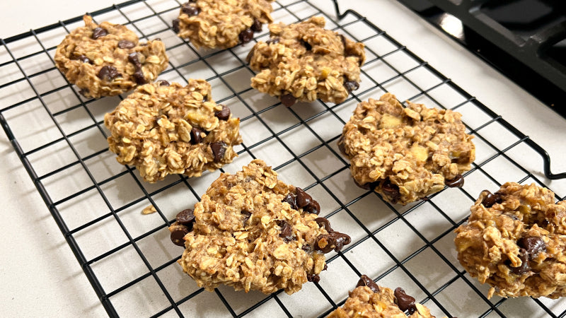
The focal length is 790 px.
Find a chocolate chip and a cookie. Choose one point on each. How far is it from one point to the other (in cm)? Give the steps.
Chocolate chip: at (332, 242), depth ≈ 30.6 cm
Cookie: at (255, 234), depth ≈ 30.8 cm
Offset across the image ≈ 3.0 cm
Depth offset = 30.8 - 30.6 = 0.2 cm
Distance = √(offset across the image² + depth offset²) = √(3.0² + 0.2²) = 3.0 cm
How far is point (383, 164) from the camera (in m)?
0.329
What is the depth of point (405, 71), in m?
0.398
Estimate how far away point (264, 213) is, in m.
0.312
